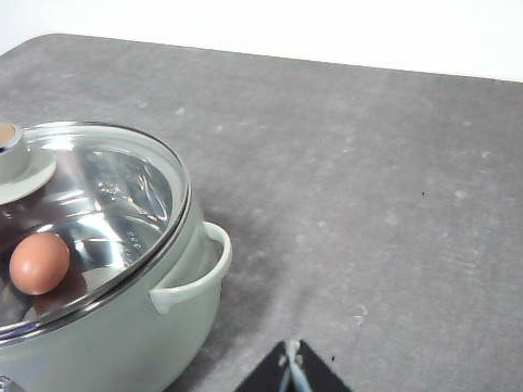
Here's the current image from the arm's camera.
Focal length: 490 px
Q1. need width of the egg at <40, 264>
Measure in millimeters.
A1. roughly 51 mm

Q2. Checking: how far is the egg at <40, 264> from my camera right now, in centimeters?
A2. roughly 38.8 cm

